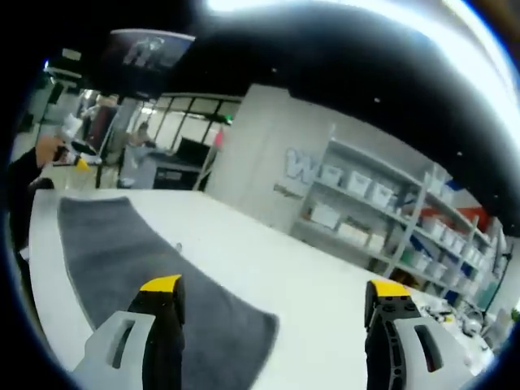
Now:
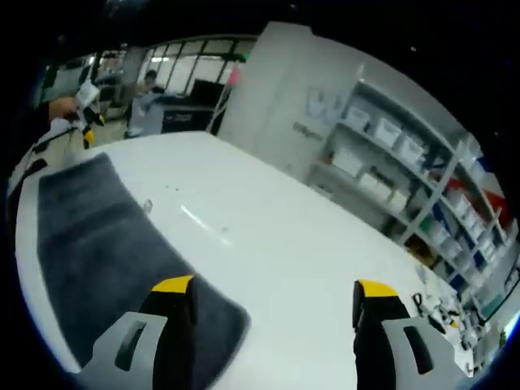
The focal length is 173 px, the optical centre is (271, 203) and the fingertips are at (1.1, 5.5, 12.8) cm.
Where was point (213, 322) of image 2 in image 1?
[250, 324]
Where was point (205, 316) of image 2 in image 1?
[244, 322]
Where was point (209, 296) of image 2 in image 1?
[243, 308]
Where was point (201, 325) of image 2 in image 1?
[239, 329]
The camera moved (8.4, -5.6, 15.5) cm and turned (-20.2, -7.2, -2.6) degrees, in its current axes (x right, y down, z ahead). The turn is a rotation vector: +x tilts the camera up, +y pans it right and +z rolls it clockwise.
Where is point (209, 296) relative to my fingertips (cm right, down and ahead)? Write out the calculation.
Match in image 1: (243, 308)
Lens distortion: noticeable, but triangulation still works here
Without the rotation = (243, 308) rotated by (20.2, 7.2, 2.6) degrees = (265, 235)
Shift in y = 235 - 296 = -61 px
Pixels from centre = 235 - 203 = 32 px
Depth = (focal length * move down - pixels from centre * move ahead) / shift = (173 * (-5.6) - 32 * 15.5) / (-61) = (-968.8 - 496) / (-61) = -1464.8 / (-61) = 24.0 cm
Right of the camera: about -10.2 cm
Down from the camera: about 15.4 cm
From the fingertips = (right, down, depth) - fingertips = (-10.2, 15.4, 24.0) - (1.1, 5.5, 12.8) = (-11.3, 9.9, 11.2) cm
Between the fingers? no
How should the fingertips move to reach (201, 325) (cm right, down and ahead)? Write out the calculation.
Match in image 1: (239, 329)
Lens distortion: too large to triangulate
Depth by eye: about 19.9 cm
Right of the camera: about -10.8 cm
Down from the camera: about 18.7 cm
From the fingertips = (right, down, depth) - fingertips = (-10.8, 18.7, 19.9) - (1.1, 5.5, 12.8) = (-11.9, 13.2, 7.1) cm
Between the fingers? no
